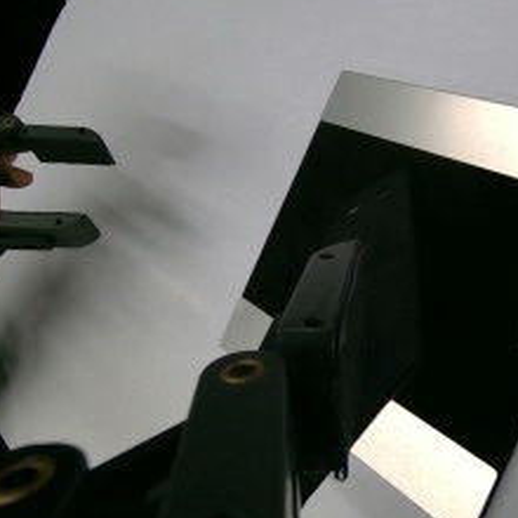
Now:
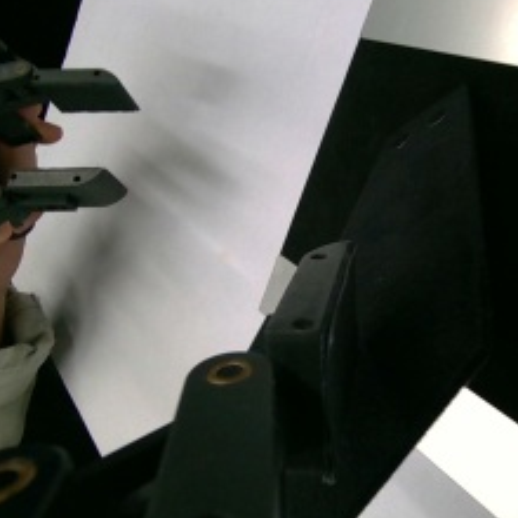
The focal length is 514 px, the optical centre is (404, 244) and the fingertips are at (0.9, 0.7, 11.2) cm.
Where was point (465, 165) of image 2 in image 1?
[404, 232]
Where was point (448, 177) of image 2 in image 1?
[391, 240]
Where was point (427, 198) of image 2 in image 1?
[375, 255]
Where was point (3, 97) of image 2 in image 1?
out of view
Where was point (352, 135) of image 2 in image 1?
[310, 199]
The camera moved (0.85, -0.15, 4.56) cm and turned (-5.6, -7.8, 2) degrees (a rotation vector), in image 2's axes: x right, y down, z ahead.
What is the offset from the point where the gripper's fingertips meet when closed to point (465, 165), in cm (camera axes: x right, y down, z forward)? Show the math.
In image 1: (404, 232)
Lens distortion: small
With the camera's turn undone = (404, 232) rotated by (5.6, 7.8, -2) degrees = (473, 180)
Shift in y = 180 − 165 = 15 px
Pixels from centre = 180 − 244 = -64 px
Depth = (focal length × move down − pixels from centre × move ahead) / shift = (514 × (-0.15) − (-64) × 4.56) / 15 = (-77.1 − (-291.84)) / 15 = 214.74 / 15 = 14.3 cm
Right of the camera = (x − centre x) × depth / focal length = (465 − 404) × 14.3 / 514 = 1.7 cm
Down from the camera = (y − centre y) × depth / focal length = (165 − 244) × 14.3 / 514 = -2.2 cm
From the fingertips = (right, down, depth) − fingertips = (1.7, -2.2, 14.3) − (0.9, 0.7, 11.2) = (0.8, -2.9, 3.1) cm
If I closed now, would that point be between the fingertips? no
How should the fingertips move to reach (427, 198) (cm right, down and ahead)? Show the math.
In image 1: (375, 255)
Lens distortion: small
With the camera's turn undone = (375, 255) rotated by (5.6, 7.8, -2) degrees = (445, 204)
Shift in x = 445 − 427 = 18 px
Pixels from centre = 445 − 404 = 41 px
Depth = (focal length × move right − pixels from centre × move ahead) / shift = (514 × 0.85 − 41 × 4.56) / 18 = (436.9 − 186.96) / 18 = 249.94 / 18 = 13.9 cm
Right of the camera = (x − centre x) × depth / focal length = (427 − 404) × 13.9 / 514 = 0.6 cm
Down from the camera = (y − centre y) × depth / focal length = (198 − 244) × 13.9 / 514 = -1.2 cm
From the fingertips = (right, down, depth) − fingertips = (0.6, -1.2, 13.9) − (0.9, 0.7, 11.2) = (-0.3, -1.9, 2.7) cm
If I closed now, would that point be between the fingertips? no
